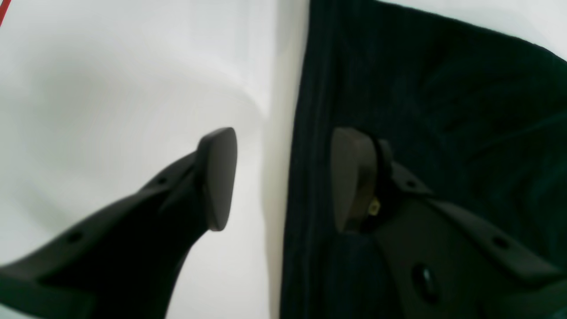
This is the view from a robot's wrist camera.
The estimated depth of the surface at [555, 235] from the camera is 17.1 centimeters.
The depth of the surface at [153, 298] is 6.9 centimeters.
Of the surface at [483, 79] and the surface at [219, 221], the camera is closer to the surface at [219, 221].
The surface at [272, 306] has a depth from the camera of 14.2 centimeters.
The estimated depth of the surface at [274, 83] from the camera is 14.1 centimeters.
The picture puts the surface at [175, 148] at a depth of 13.6 centimeters.
